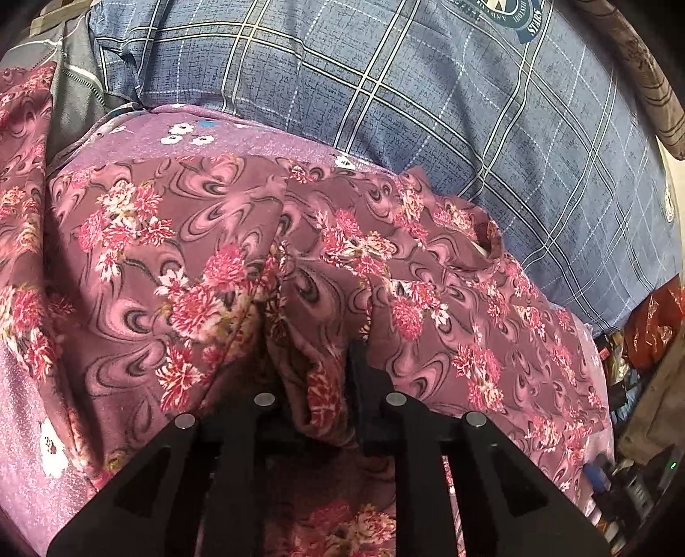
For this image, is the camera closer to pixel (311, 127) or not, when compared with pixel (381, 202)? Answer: nope
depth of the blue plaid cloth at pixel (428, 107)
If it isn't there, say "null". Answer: 20.2 cm
